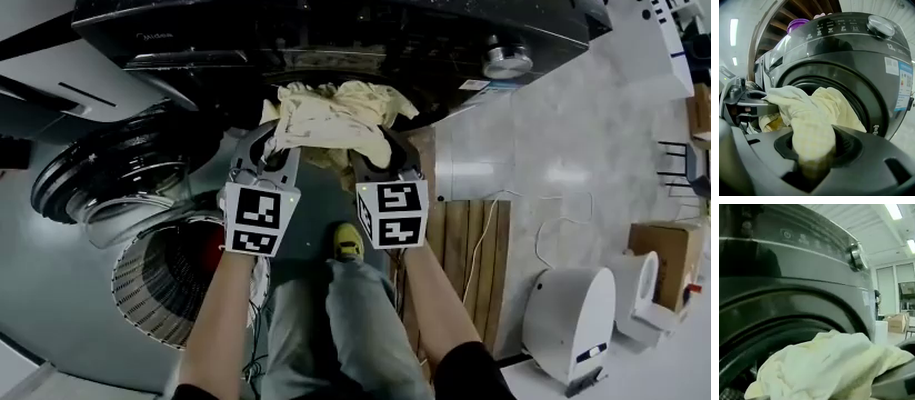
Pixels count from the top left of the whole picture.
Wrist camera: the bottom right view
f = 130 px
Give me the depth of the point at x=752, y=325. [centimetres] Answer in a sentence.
The camera's distance to the point at x=752, y=325 comes out to 11.0 centimeters.
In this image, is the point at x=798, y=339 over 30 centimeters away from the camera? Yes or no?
No
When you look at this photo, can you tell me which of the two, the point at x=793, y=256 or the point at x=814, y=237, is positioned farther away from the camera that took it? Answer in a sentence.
Of the two, the point at x=793, y=256 and the point at x=814, y=237, the farther is the point at x=814, y=237.
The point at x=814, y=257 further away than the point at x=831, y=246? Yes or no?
No
